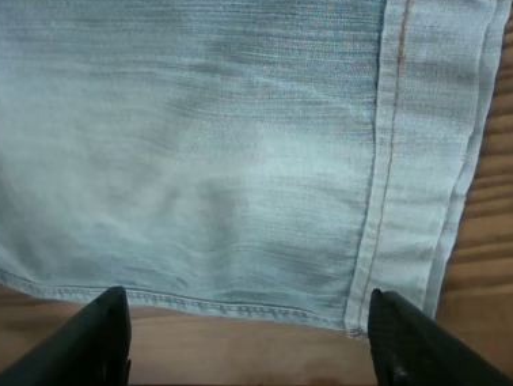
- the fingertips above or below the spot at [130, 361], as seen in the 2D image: above
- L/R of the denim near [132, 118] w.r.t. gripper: left
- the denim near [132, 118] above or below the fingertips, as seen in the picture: above
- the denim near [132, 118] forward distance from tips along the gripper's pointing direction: 0.119 m
